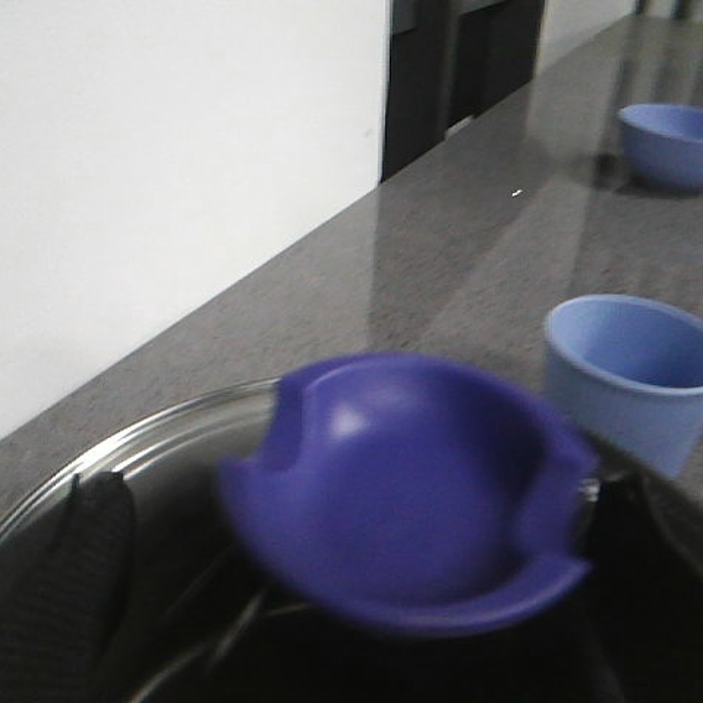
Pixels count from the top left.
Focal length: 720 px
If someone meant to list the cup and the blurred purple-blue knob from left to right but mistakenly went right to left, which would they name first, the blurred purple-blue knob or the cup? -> The cup.
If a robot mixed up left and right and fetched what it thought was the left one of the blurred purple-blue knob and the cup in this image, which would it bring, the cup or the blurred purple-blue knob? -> The cup.
